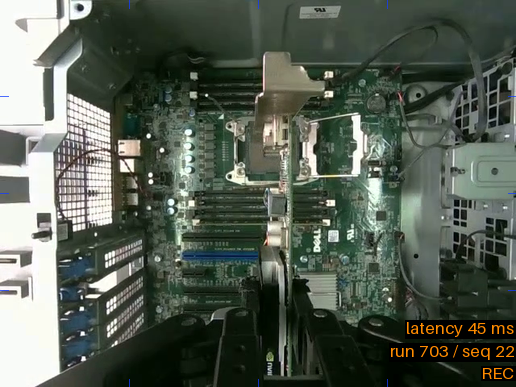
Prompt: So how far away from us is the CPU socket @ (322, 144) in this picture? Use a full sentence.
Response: The camera's distance to the CPU socket @ (322, 144) comes out to 34.9 cm.

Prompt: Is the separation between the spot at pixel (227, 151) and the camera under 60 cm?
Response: yes

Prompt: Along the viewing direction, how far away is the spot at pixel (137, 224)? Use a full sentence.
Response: The photo places the spot at pixel (137, 224) at a depth of 35.2 cm.

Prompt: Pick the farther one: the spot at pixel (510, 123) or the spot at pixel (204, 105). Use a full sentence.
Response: Depth comparison of the spot at pixel (510, 123) and the spot at pixel (204, 105): the farther is the spot at pixel (204, 105).

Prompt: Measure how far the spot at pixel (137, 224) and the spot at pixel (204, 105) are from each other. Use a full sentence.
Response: In the real scene, the spot at pixel (137, 224) and the spot at pixel (204, 105) are separated by 15.2 cm, point to point.

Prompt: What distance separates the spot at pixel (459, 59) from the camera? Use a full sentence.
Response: The distance between the lens and the spot at pixel (459, 59) is 32.5 cm.

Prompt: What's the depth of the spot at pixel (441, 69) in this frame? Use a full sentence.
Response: From the lens, the spot at pixel (441, 69) is about 34.9 cm away.

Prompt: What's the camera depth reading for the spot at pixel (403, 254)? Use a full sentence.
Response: Relative to the camera, the spot at pixel (403, 254) sits at a depth of 36.2 cm.

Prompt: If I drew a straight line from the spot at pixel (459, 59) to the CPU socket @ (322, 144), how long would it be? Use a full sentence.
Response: A straight line from the spot at pixel (459, 59) to the CPU socket @ (322, 144) would be 16.3 cm long.

